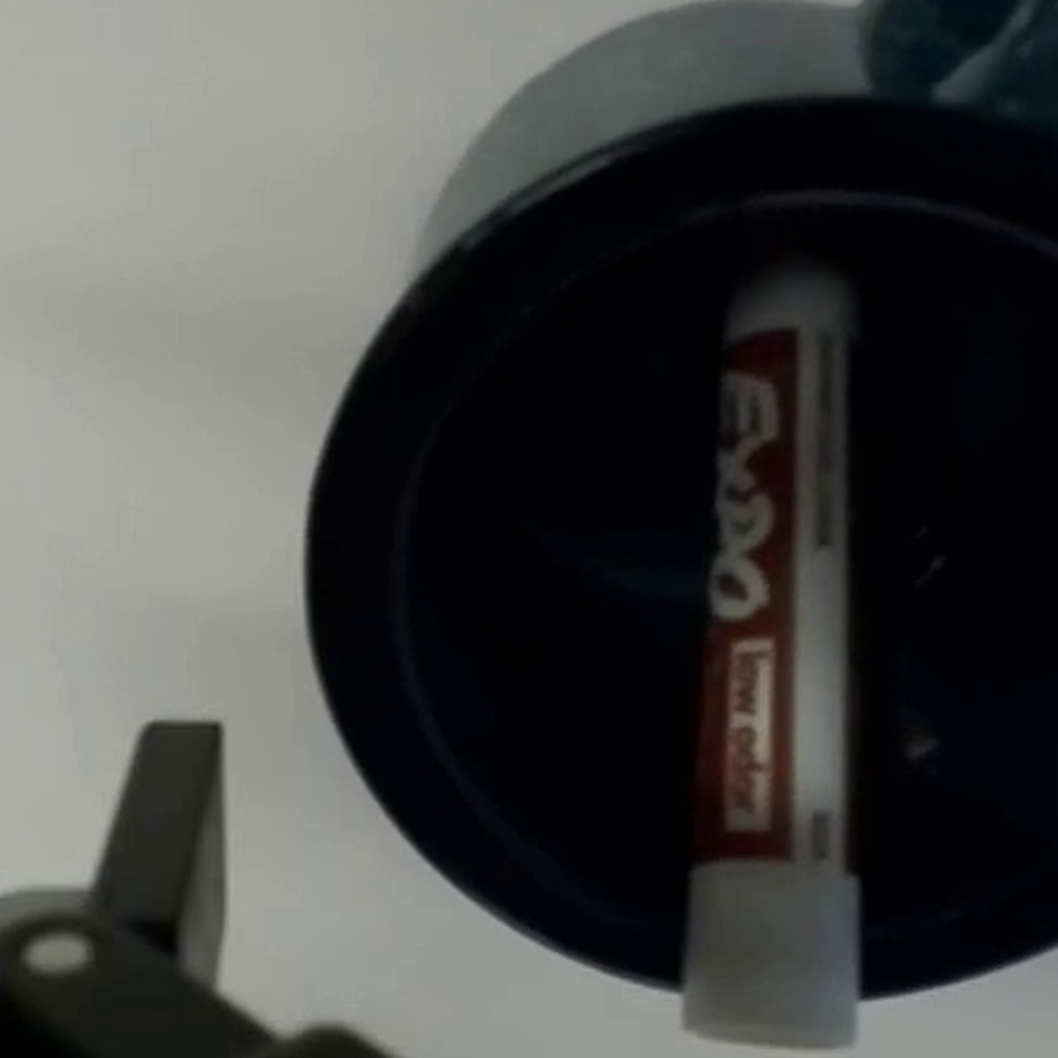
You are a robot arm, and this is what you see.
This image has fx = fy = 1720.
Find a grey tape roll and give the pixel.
I'd need a view that shows the grey tape roll, and this one doesn't.

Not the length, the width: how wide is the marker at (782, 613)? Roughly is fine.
15 millimetres, roughly.

